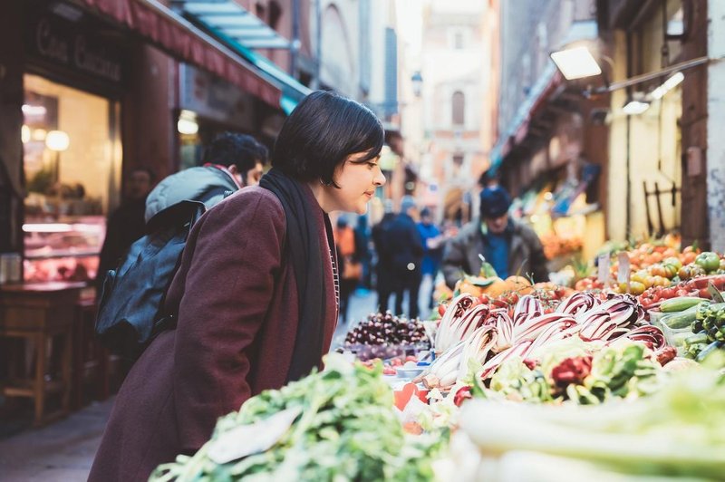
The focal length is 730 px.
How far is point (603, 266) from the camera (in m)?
4.668
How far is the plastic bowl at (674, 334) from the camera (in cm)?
315.8
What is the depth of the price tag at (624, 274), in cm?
432.2
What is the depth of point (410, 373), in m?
3.330
